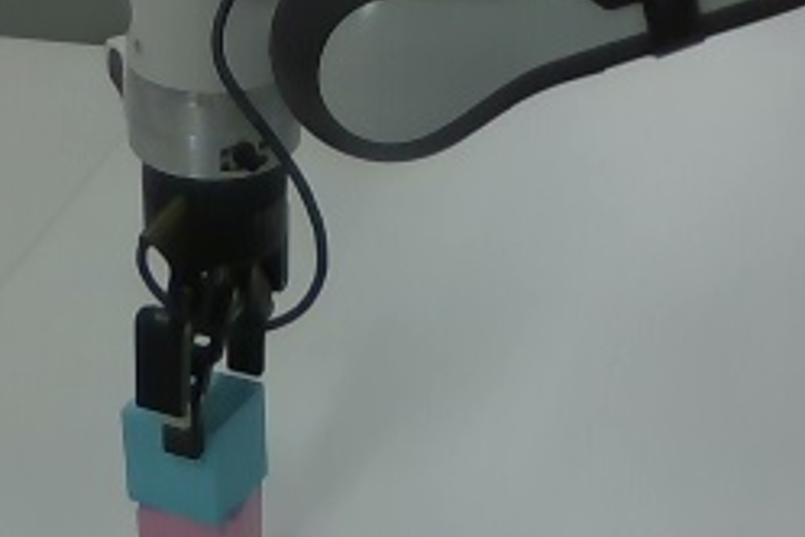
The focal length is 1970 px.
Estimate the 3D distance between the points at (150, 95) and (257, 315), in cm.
19.2
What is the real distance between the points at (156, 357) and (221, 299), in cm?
5.0
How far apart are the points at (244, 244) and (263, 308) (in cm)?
10.4
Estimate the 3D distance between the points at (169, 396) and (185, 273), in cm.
6.5
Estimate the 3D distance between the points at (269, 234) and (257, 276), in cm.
5.1
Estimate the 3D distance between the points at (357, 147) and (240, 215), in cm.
13.1
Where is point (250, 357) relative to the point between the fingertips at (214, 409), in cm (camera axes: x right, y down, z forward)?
2.1, -3.0, 1.7
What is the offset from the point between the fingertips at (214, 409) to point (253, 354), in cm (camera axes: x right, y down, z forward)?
2.3, -3.2, 1.4
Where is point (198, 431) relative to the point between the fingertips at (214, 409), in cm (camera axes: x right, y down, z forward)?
-1.0, 1.4, -4.6
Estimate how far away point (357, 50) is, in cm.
81.3
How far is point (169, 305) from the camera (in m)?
1.004
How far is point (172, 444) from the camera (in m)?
1.062
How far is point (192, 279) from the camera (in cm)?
100.6
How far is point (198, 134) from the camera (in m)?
0.944
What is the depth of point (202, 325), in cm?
102.8
